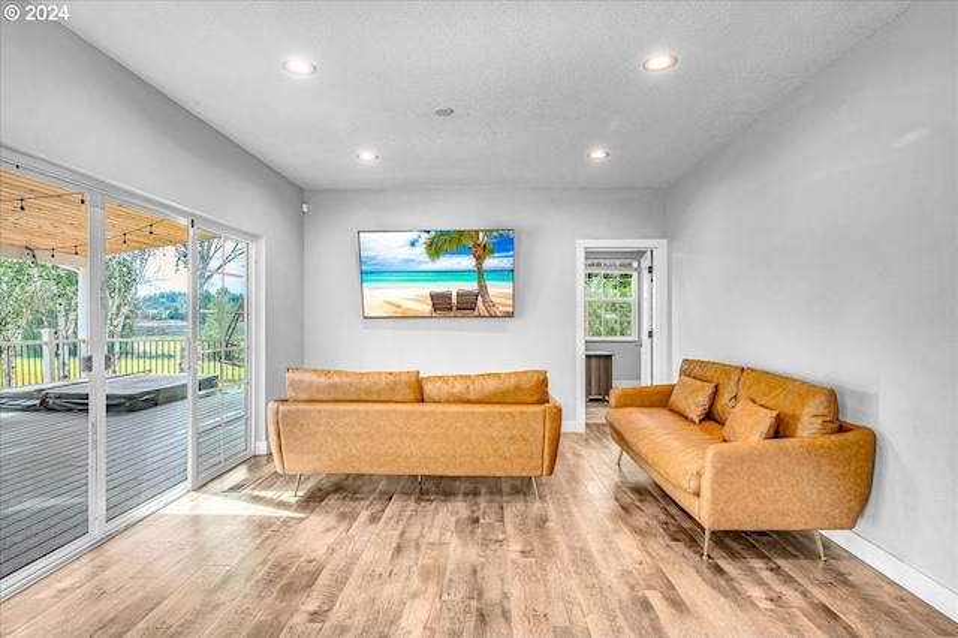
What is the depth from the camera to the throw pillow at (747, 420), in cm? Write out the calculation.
Edges: (723, 425), (777, 425)
Physical size across the line of sight ≈ 31.3 cm
Apparent size = 777 − 723 = 54 px
Focal length ≈ 490 px
Depth = focal length × physical size ÷ apparent size = 490 × 31.3 ÷ 54 = 284.0 cm
